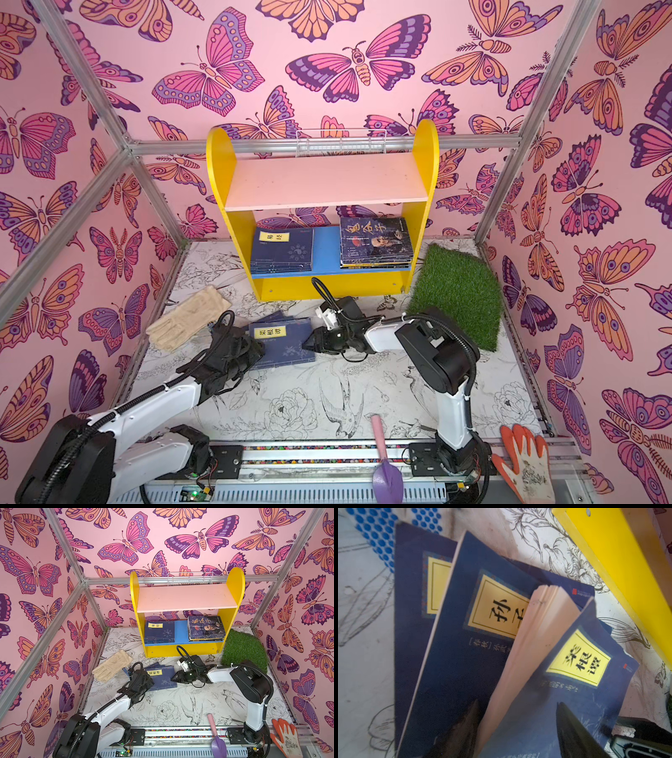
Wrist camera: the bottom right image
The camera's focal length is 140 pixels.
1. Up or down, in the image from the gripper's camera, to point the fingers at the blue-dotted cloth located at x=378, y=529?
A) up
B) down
A
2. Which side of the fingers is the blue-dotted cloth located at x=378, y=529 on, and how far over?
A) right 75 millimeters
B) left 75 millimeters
B
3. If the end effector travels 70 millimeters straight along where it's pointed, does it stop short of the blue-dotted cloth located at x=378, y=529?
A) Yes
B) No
B
